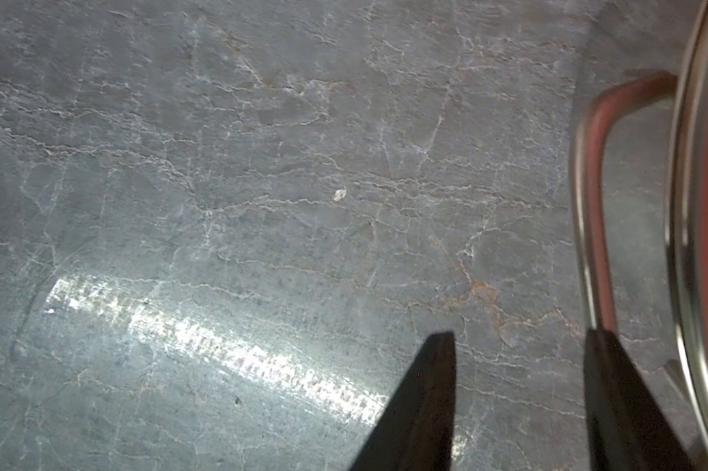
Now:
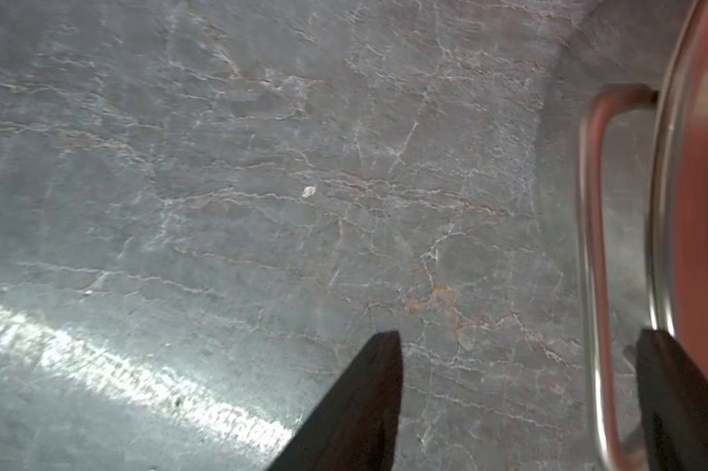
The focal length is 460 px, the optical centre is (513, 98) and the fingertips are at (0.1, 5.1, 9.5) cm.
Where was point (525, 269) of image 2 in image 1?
[566, 262]
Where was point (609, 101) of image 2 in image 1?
[615, 100]
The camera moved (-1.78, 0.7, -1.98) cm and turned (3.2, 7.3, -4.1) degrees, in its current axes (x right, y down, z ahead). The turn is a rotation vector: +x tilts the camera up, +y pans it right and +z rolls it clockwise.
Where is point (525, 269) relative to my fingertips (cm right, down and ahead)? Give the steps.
Match in image 1: (566, 262)
Lens distortion: small
With the camera's turn undone = (566, 262) rotated by (-3.2, -7.3, 4.1) degrees = (495, 292)
Disparity in x = 495 − 525 = -30 px
Pixels from centre = 495 − 513 = -18 px
Depth = (focal length × move right − pixels from centre × move ahead) / disparity = (460 × (-1.78) − (-18) × (-1.98)) / (-30) = (-818.8 − 35.64) / (-30) = -854.44 / (-30) = 28.5 cm
Right of the camera ≈ 0.7 cm
Down from the camera ≈ 9.9 cm
From the fingertips = (right, down, depth) − fingertips = (0.7, 9.9, 28.5) − (0.1, 5.1, 9.5) = (0.6, 4.8, 19.0) cm
Between the fingers? no
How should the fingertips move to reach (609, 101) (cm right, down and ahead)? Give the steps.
Match in image 1: (615, 100)
Lens distortion: small
With the camera's turn undone = (615, 100) rotated by (-3.2, -7.3, 4.1) degrees = (554, 131)
Disparity in x = 554 − 609 = -55 px
Pixels from centre = 554 − 513 = 41 px
Depth = (focal length × move right − pixels from centre × move ahead) / disparity = (460 × (-1.78) − 41 × (-1.98)) / (-55) = (-818.8 − (-81.18)) / (-55) = -737.62 / (-55) = 13.4 cm
Right of the camera = (x − centre x) × depth / focal length = (609 − 513) × 13.4 / 460 = 2.8 cm
Down from the camera = (y − centre y) × depth / focal length = (101 − 98) × 13.4 / 460 = 0.1 cm
From the fingertips = (right, down, depth) − fingertips = (2.8, 0.1, 13.4) − (0.1, 5.1, 9.5) = (2.7, -5.0, 3.9) cm
Between the fingers? no
